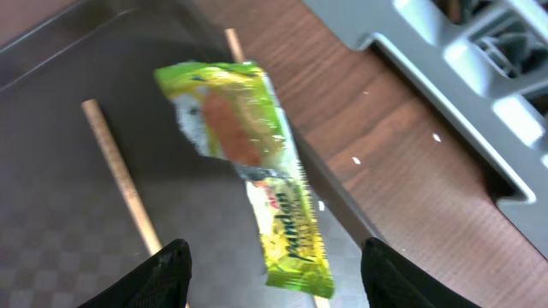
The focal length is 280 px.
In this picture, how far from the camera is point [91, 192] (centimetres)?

It's about 18.5 cm away.

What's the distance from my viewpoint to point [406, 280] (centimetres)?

6.5 cm, roughly.

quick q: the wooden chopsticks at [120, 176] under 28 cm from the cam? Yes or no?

Yes

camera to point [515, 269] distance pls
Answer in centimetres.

About 20.4 cm.

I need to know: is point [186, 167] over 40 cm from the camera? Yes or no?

No

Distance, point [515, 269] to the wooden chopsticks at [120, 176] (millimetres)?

I get 291 mm.

